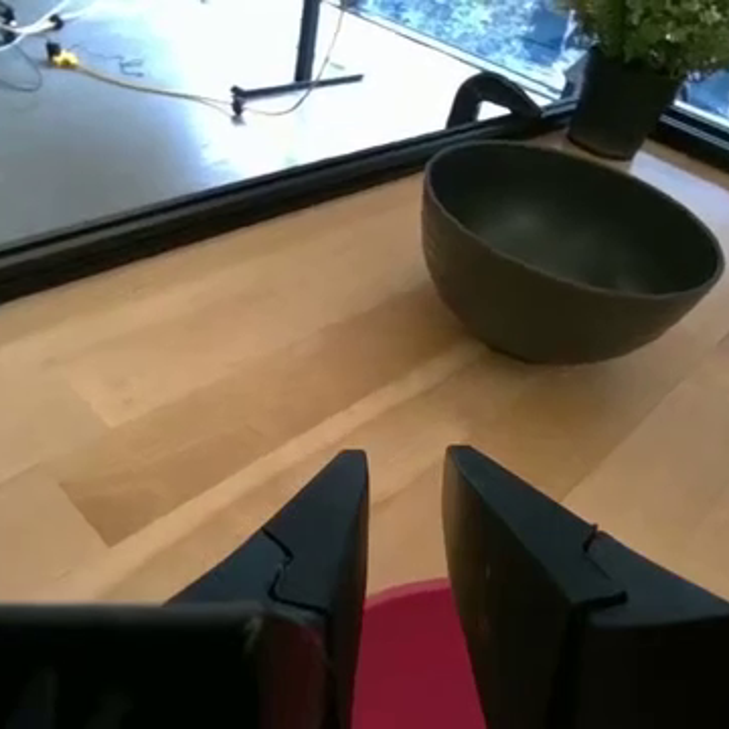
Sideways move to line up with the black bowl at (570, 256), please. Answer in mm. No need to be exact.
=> right by 130 mm
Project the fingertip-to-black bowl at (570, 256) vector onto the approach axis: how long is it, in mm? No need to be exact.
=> 298 mm
